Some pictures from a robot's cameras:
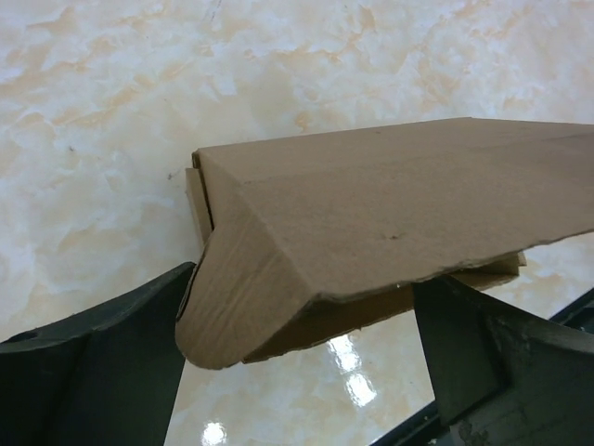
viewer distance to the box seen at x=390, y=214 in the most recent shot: 0.09 metres.
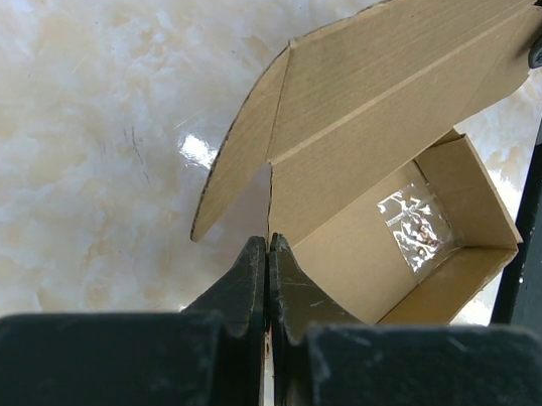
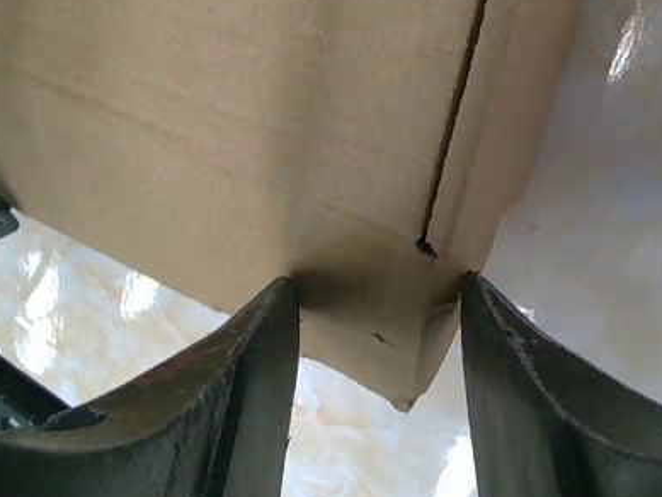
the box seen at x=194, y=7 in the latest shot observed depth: 0.14 metres.
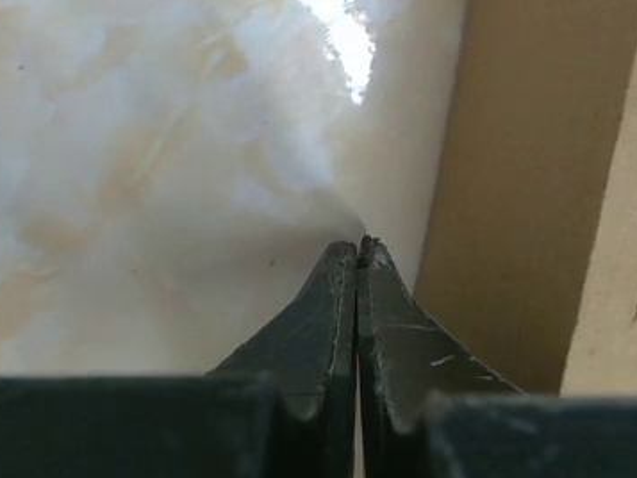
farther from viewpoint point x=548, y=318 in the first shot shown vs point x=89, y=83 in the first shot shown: Point x=548, y=318 in the first shot shown.
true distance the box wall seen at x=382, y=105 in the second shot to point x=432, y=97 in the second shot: 0.04 metres.
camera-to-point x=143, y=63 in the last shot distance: 0.13 metres.
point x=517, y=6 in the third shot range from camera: 0.11 metres.
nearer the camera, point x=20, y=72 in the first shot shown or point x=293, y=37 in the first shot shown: Point x=20, y=72 in the first shot shown.
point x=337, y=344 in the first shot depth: 0.23 metres.
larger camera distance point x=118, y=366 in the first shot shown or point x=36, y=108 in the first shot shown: Point x=36, y=108 in the first shot shown.
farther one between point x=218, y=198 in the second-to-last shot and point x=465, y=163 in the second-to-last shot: Point x=218, y=198 in the second-to-last shot.
